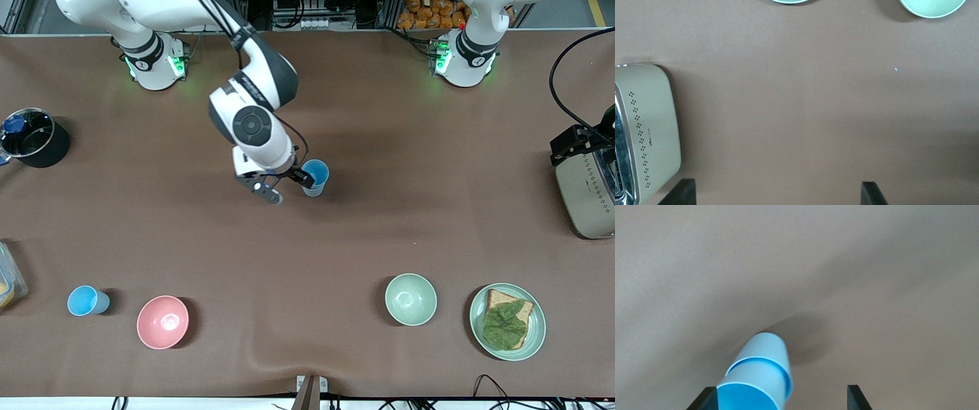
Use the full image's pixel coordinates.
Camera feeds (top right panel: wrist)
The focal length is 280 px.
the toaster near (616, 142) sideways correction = Left by 27 cm.
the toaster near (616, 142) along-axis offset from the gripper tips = 27 cm.
